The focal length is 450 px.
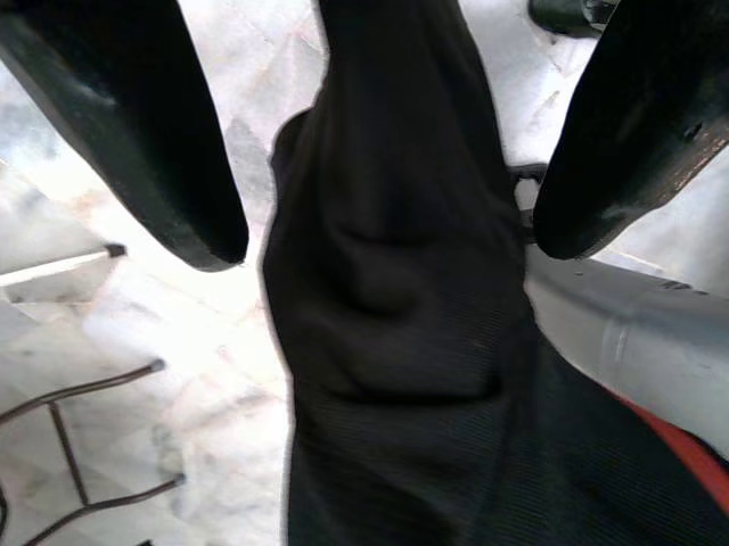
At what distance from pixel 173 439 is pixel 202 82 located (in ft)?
4.147

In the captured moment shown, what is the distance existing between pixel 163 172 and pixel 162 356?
1084 millimetres

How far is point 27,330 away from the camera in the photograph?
1035 mm

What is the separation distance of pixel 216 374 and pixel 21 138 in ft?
2.005

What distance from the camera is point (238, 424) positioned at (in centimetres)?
113.4

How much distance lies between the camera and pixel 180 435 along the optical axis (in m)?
1.161

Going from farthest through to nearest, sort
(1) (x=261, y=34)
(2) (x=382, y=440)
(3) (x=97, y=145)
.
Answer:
1. (1) (x=261, y=34)
2. (2) (x=382, y=440)
3. (3) (x=97, y=145)

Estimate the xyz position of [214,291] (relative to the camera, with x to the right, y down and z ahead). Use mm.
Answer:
(-311, 22, 957)

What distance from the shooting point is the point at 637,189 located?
70 mm

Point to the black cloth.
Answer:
(399, 374)

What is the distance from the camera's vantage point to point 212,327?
99.8cm

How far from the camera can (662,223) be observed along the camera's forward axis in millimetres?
817

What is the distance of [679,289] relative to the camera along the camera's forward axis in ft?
0.935

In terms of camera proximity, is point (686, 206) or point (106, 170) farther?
point (686, 206)

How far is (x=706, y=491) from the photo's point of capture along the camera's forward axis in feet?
0.350

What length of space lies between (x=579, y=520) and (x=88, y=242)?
3.413 feet

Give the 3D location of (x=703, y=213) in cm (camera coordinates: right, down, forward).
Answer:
(60.9, -12.2, 80.4)

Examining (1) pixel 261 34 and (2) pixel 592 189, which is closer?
(2) pixel 592 189
